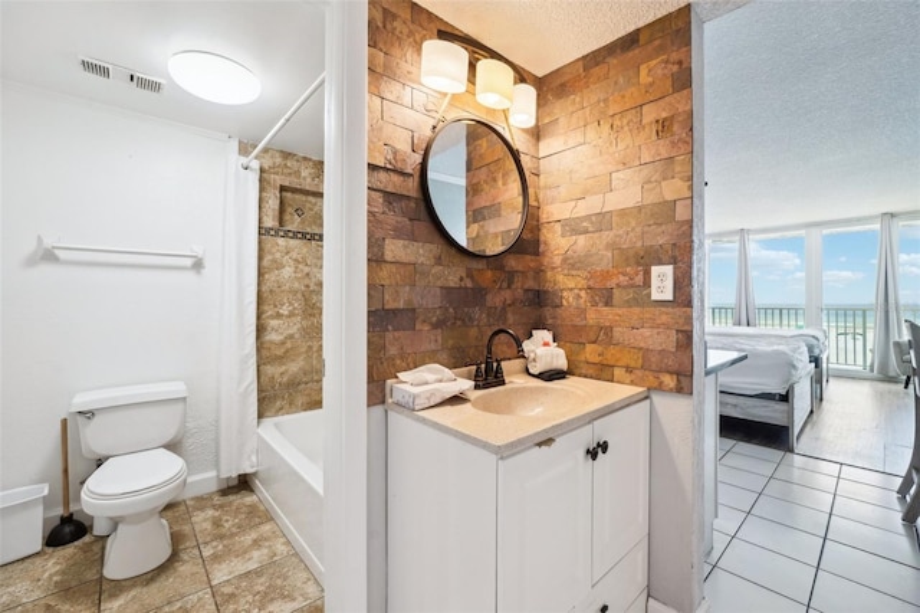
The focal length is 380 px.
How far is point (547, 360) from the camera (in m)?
1.63
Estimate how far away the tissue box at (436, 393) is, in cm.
122.8
